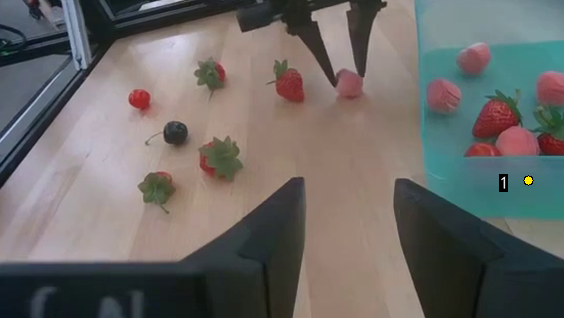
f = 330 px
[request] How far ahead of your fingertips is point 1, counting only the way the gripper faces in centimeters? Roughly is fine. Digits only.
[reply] 8
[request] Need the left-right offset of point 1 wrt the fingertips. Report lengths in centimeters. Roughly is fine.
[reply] 11 to the right
